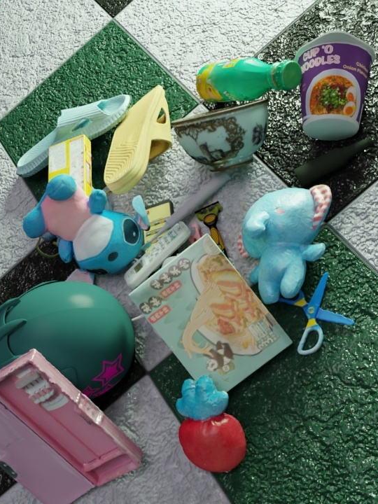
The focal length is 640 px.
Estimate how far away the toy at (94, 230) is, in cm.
105.4
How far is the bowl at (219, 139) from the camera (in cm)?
103.7
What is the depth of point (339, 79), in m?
0.922
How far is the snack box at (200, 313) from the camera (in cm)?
90.8
